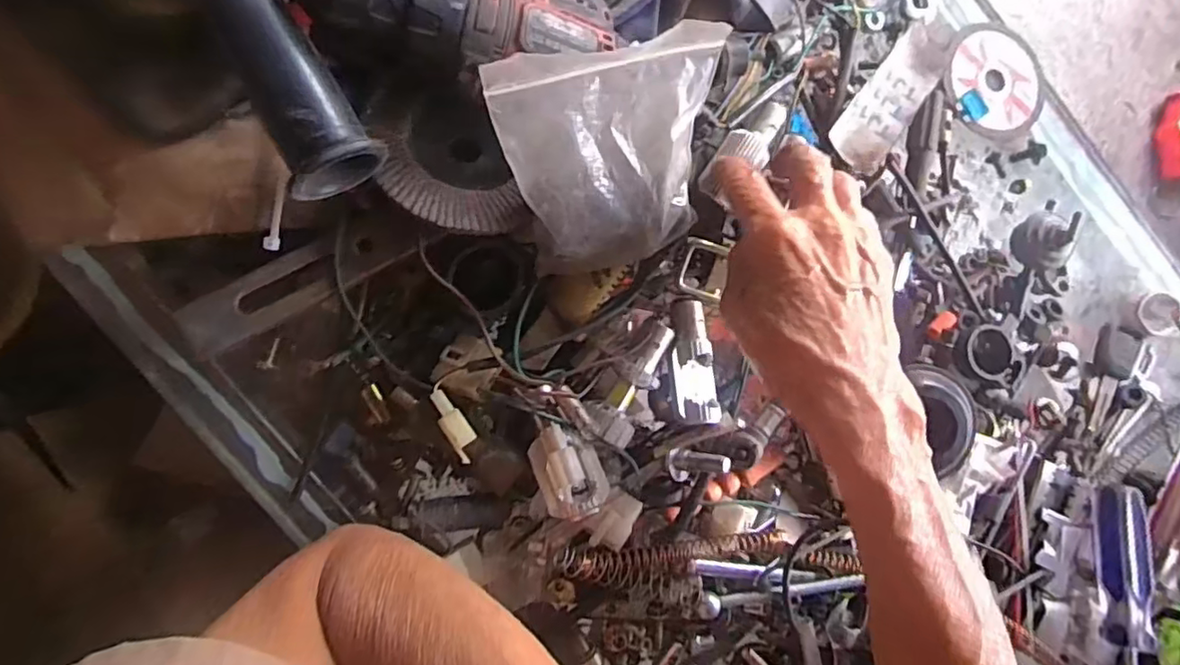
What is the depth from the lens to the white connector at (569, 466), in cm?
32.0
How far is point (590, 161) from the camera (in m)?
0.273
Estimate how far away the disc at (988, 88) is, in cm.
40.5
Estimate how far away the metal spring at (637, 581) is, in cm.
35.1
